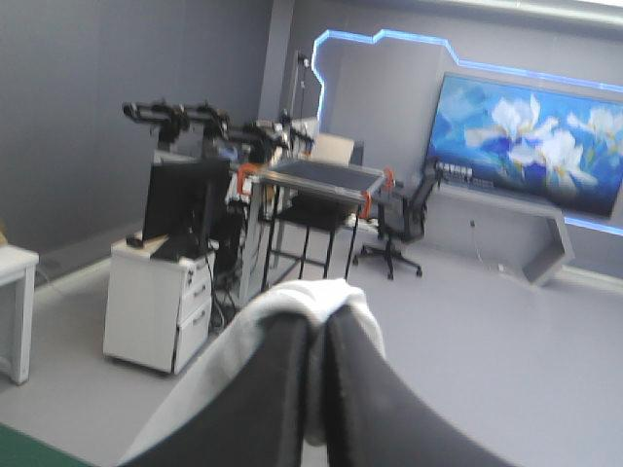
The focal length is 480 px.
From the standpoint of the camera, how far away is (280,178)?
2569 mm

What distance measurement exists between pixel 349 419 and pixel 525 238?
16.058 ft

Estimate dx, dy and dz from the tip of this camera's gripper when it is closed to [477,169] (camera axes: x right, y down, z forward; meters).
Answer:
(1.449, -0.391, 4.057)

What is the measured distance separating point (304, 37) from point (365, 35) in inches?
22.74

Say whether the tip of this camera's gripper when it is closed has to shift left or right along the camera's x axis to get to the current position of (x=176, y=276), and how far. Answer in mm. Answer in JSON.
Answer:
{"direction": "left", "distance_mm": 625}

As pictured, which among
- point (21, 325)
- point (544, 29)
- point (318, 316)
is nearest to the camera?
point (318, 316)

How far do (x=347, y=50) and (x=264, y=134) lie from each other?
7.373ft

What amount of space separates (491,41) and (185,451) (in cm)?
441.3

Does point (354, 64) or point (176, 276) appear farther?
point (354, 64)

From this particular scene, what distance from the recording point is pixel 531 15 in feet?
12.592

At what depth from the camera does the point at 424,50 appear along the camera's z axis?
4.107 metres

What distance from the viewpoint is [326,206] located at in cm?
303.2

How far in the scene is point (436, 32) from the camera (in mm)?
4069

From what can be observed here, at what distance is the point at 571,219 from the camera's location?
408.8 cm

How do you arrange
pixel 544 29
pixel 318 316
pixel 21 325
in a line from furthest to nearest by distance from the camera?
1. pixel 544 29
2. pixel 21 325
3. pixel 318 316

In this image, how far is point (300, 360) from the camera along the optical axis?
0.301 ft

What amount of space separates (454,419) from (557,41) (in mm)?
3030

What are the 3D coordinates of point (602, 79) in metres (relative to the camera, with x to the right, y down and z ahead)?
(2.291, -1.035, 3.807)

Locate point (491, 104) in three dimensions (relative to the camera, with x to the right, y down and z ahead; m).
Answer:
(1.506, -0.887, 4.023)

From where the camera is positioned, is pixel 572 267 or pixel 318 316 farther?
pixel 572 267

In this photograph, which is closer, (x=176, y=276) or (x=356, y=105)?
(x=176, y=276)

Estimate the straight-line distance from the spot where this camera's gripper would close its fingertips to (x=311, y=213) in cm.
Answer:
291.4

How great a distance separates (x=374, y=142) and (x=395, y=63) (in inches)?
27.65

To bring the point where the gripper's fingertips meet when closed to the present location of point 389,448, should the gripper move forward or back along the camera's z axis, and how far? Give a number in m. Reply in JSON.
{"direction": "back", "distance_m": 0.059}

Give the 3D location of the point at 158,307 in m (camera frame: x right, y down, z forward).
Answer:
(-0.728, 0.465, 2.317)

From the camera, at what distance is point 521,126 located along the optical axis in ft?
13.137

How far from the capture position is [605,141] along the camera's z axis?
152.47 inches
